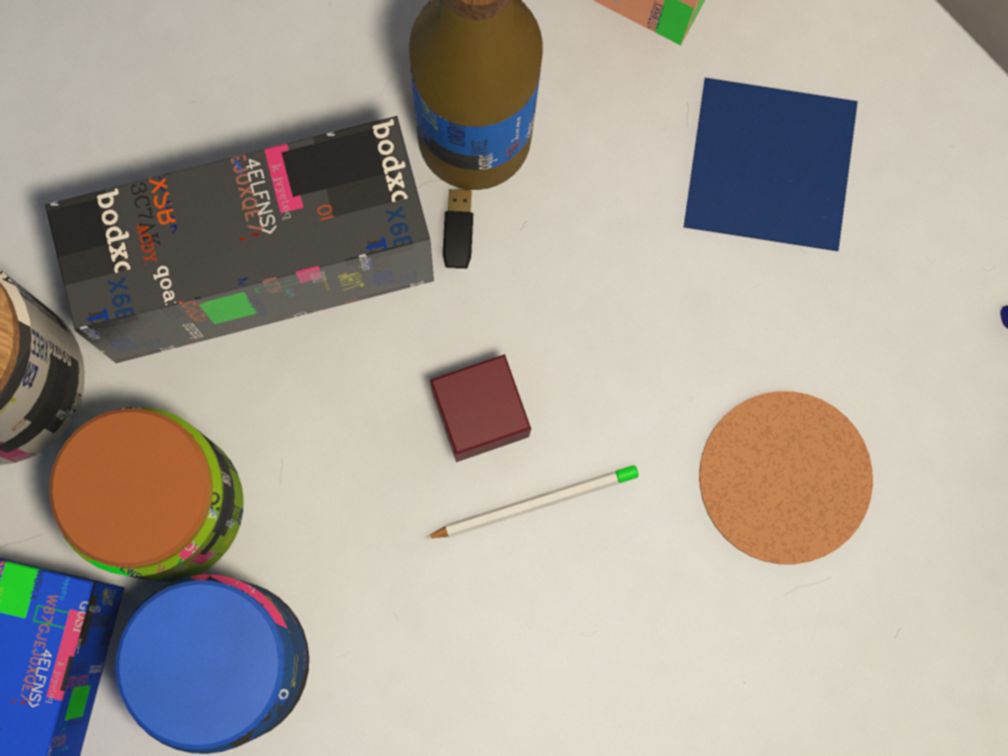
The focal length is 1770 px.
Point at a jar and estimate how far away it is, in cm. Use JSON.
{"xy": [146, 495], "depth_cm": 78.8}
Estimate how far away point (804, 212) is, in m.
0.921
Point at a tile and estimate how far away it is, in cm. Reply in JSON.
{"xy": [771, 164], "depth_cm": 92.5}
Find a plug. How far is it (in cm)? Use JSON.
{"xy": [458, 229], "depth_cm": 90.9}
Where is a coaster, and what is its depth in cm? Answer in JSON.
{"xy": [786, 477], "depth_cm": 89.9}
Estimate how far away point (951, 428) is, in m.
0.909
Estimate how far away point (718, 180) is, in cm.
92.3
